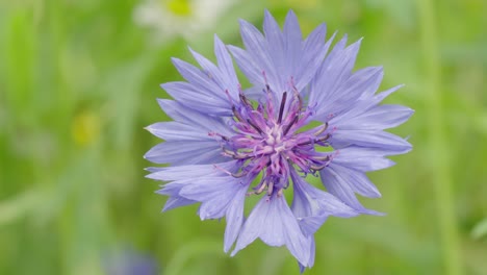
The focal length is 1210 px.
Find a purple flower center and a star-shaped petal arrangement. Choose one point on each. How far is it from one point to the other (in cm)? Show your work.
Purple flower center: at (275, 141), depth: about 18.7 cm
Star-shaped petal arrangement: at (276, 134), depth: about 18.8 cm
Difference across the image: about 0.1 cm
Depth difference = 18.8 - 18.7 = 0.1 cm
Total distance = sqrt(difference across the image^2 + depth difference^2) = sqrt(0.1^2 + 0.1^2) = 0.1 cm
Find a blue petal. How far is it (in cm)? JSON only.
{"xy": [191, 171], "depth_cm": 17.7}
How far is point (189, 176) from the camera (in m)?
0.176
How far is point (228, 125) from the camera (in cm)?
18.8
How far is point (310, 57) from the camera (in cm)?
18.0
